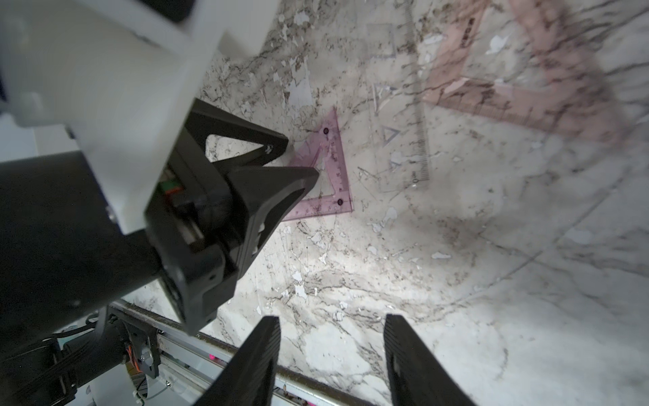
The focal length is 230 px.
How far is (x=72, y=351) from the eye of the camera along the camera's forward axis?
0.321 meters

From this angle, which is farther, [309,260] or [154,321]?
[154,321]

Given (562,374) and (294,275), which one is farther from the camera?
(294,275)

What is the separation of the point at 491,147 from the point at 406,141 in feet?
0.134

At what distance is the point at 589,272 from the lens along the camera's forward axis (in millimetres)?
101

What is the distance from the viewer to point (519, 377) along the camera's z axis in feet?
0.391

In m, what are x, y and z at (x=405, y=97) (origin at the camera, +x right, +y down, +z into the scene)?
(0.045, -0.055, 0.130)

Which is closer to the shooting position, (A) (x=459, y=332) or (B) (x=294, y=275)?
(A) (x=459, y=332)

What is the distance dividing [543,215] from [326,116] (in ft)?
0.421

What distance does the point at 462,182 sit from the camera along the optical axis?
121 mm

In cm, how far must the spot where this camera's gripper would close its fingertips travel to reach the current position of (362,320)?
7.6

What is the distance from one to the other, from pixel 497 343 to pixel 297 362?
0.151 meters

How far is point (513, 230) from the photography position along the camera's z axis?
0.113m

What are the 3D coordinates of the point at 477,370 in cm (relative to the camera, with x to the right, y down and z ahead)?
(8.6, 8.9, 12.8)

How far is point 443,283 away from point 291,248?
0.361ft

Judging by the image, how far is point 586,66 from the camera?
9.4 cm

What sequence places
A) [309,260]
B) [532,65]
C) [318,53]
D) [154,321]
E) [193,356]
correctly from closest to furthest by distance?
[532,65] → [318,53] → [309,260] → [193,356] → [154,321]

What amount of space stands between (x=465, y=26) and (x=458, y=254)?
10.9 cm

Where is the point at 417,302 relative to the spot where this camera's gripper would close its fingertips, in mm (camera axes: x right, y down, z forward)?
(56, 8, 45)

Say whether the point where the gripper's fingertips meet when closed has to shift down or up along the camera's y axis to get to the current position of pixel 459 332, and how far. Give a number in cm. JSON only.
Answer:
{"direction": "down", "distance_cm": 2.0}

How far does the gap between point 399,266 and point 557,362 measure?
8.3 cm

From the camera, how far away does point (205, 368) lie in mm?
269

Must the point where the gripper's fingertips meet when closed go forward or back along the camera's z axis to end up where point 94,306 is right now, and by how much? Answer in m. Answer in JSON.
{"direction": "back", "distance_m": 0.032}

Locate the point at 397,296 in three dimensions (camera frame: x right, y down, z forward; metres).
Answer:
(0.046, 0.057, 0.146)

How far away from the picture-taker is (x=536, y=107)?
10.3 centimetres

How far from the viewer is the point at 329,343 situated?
0.583ft

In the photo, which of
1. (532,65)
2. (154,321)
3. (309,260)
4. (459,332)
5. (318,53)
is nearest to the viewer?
(532,65)
